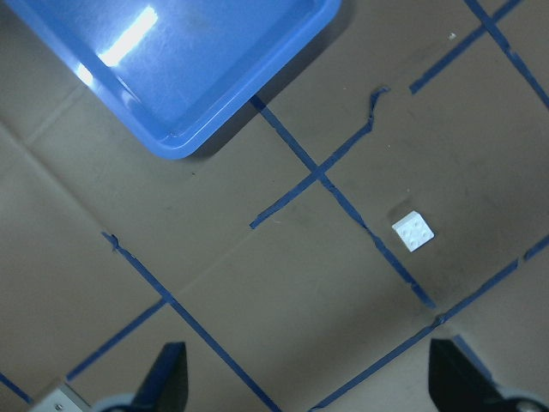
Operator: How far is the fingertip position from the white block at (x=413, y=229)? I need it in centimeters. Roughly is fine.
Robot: 32 centimeters away.
